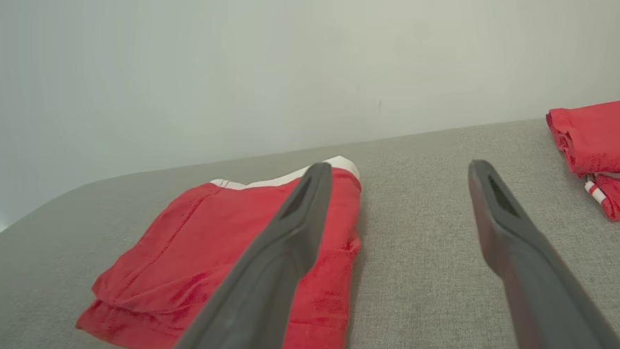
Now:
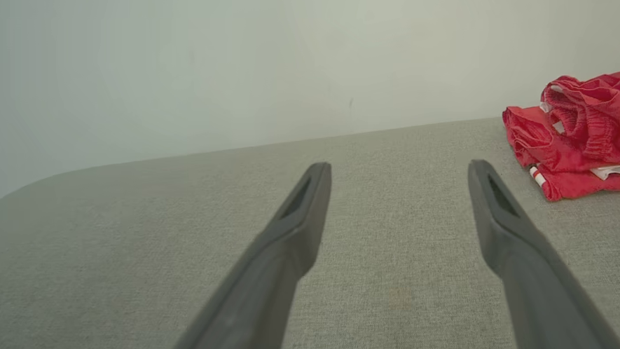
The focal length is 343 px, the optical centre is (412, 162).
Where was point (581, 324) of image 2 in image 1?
on the gripper
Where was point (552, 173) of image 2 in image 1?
[612, 185]
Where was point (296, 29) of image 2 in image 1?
[323, 30]
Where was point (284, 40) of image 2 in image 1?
[310, 43]
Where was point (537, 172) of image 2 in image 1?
[595, 185]
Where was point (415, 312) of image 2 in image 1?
out of view
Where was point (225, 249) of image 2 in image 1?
hidden
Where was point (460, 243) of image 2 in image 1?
hidden
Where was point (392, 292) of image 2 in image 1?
[433, 329]
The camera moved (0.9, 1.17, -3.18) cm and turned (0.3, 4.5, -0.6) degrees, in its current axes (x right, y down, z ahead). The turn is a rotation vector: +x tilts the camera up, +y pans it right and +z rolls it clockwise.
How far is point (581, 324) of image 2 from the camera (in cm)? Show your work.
In image 1: it moves with the camera, so can't triangulate
Depth by eye ≈ 6.1 cm
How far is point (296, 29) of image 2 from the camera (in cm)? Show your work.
In image 1: (323, 30)
Lens distortion: small
Corrected for the turn = (323, 30) rotated by (-0.3, -4.5, 0.6) degrees = (295, 28)
Parallax in x = 295 - 296 = -1 px, too small to triangulate
Depth by eye ≈ 59.1 cm
